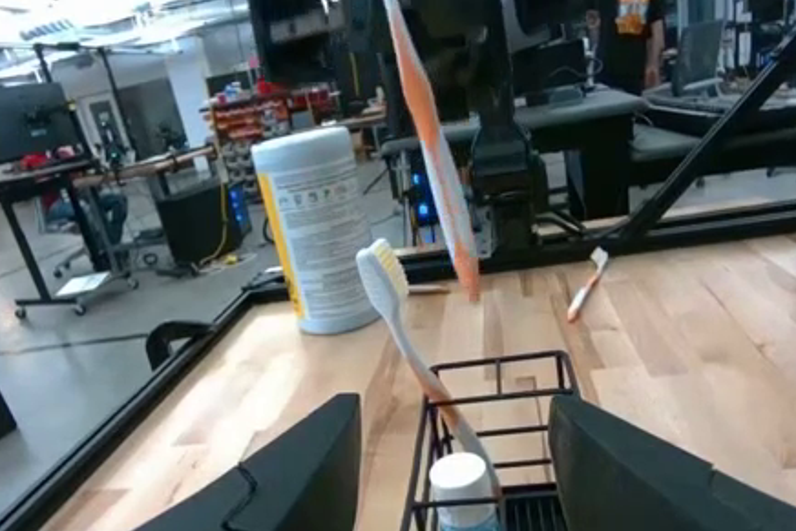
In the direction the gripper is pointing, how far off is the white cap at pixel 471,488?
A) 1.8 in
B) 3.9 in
B

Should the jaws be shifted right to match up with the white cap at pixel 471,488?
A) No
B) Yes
B

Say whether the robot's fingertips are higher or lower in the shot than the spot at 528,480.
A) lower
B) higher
B

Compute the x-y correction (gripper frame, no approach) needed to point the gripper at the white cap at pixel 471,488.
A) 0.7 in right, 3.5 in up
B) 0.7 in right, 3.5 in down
B

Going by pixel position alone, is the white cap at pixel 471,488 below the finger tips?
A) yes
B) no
A

